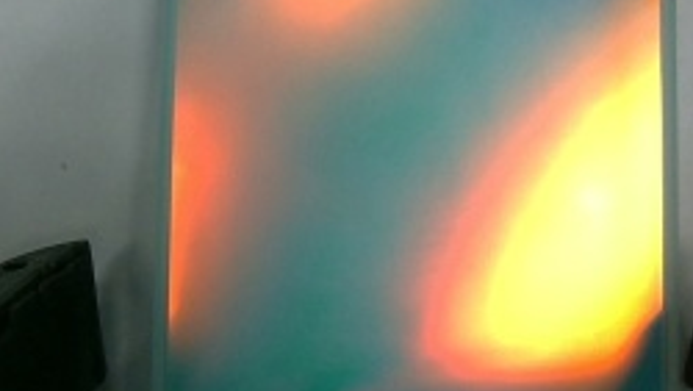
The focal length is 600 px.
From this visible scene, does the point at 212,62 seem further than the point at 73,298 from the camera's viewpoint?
Yes

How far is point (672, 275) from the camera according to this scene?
3.75 inches

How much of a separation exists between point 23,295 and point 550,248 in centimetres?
7.4

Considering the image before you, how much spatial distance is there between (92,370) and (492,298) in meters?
0.060

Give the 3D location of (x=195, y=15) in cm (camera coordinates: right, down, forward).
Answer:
(-2.4, -2.9, 9.9)

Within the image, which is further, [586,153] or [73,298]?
[586,153]

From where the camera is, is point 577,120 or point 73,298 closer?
point 73,298

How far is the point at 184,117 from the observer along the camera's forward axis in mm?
97

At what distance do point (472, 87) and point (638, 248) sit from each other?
0.037m

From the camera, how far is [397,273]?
0.308 feet

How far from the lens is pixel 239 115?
0.097 meters

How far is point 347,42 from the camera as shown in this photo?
9.9cm

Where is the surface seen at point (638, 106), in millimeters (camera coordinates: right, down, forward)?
(47, -14, 98)

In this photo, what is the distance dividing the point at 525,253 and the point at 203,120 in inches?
2.17

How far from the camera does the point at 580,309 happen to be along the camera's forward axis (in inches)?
3.68

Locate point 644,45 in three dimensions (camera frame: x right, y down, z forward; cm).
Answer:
(4.8, -2.4, 9.9)

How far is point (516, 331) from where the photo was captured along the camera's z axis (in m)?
0.093

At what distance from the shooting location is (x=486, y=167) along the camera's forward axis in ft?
0.315

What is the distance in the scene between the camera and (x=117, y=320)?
9.3 centimetres

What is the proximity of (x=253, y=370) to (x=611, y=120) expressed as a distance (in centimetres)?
6.9

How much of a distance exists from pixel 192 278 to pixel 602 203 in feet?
0.216
